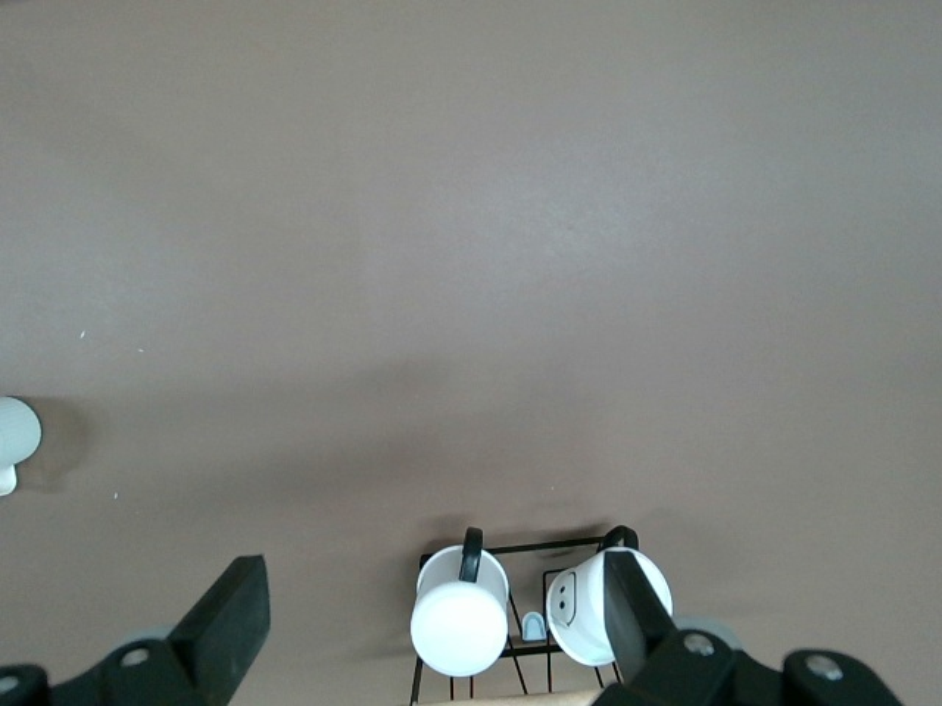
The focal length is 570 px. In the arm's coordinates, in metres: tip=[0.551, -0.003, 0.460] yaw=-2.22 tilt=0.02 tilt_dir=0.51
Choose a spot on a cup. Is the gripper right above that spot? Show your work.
Cup: at (462, 589)
Going straight down, the gripper lands at: (468, 364)
Offset right in the picture: about -0.004 m
Offset up in the picture: about -0.183 m
Picture right, in the arm's axes = (cos(yaw), sin(yaw)) = (cos(-2.22), sin(-2.22)) = (-0.605, -0.797)
Picture up, in the arm's axes = (-sin(yaw), cos(yaw)) = (0.797, -0.605)
Move = offset right * picture right + offset up * picture up = -0.004 * (-0.605, -0.797) + (-0.183) * (0.797, -0.605) = (-0.143, 0.114) m
New position = tip + move = (0.551, -0.003) + (-0.143, 0.114) = (0.408, 0.111) m
Distance to move = sqrt((-0.143)^2 + 0.114^2) = 0.183 m
Lined up (within 0.02 m)? 0.183 >= 0.02, so no
